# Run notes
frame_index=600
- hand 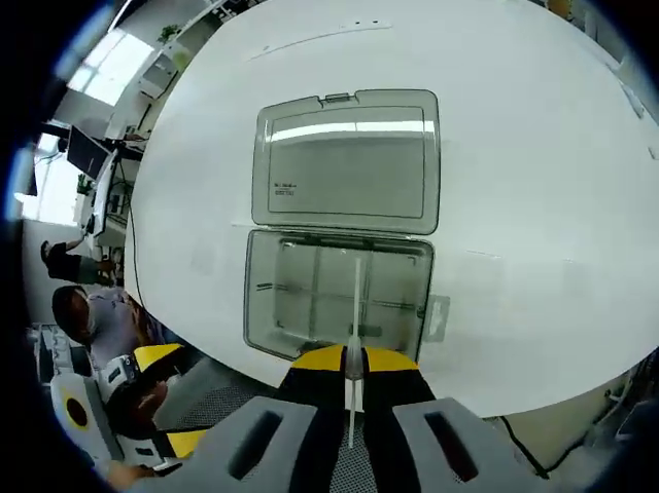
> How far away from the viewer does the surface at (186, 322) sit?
~0.284 meters.
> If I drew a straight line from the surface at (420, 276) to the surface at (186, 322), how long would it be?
~0.368 meters.
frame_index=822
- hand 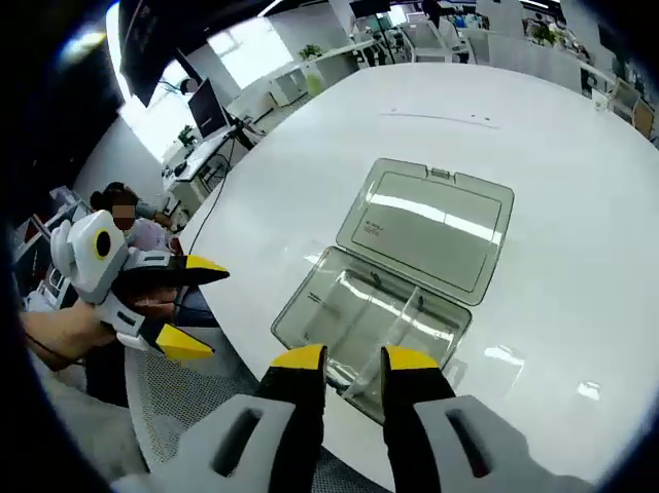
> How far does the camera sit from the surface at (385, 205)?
~0.238 meters.
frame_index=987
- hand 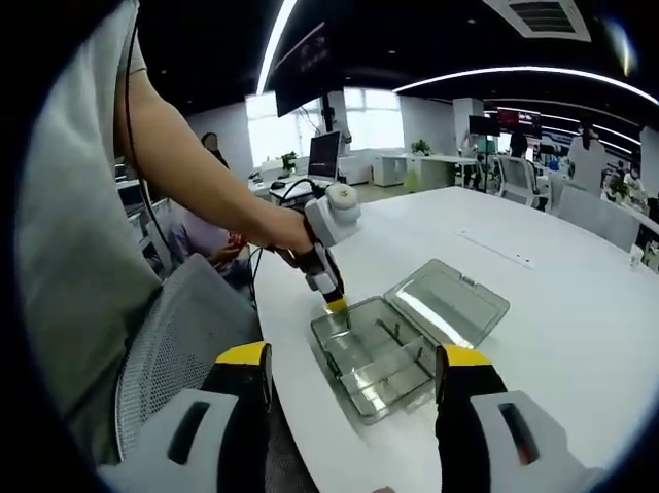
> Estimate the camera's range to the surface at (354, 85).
~3.894 meters.
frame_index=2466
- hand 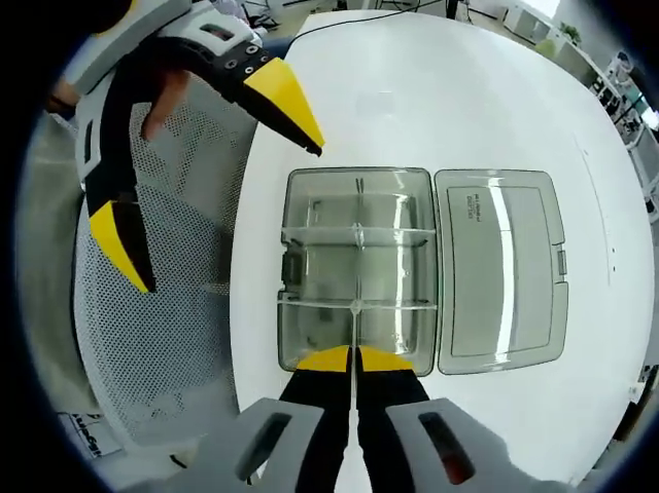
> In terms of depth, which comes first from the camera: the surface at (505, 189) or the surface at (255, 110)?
The surface at (255, 110).
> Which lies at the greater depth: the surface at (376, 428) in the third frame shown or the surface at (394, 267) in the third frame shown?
The surface at (394, 267) in the third frame shown.
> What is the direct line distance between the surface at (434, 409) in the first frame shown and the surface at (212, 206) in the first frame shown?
~0.338 meters.
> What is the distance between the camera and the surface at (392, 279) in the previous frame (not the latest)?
~0.449 meters.
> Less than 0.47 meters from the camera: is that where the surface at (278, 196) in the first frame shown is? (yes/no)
Yes.
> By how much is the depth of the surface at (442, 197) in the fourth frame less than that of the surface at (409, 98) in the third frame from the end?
0.313 meters.
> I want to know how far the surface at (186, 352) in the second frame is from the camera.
~0.120 meters.
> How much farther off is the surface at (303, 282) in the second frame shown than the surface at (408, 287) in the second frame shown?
~0.031 meters.
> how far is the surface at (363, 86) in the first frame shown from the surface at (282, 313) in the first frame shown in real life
~0.297 meters.
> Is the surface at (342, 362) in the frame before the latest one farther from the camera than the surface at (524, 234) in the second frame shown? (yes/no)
Yes.
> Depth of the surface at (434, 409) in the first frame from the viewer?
~0.054 meters.
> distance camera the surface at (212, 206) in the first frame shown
~0.274 meters.
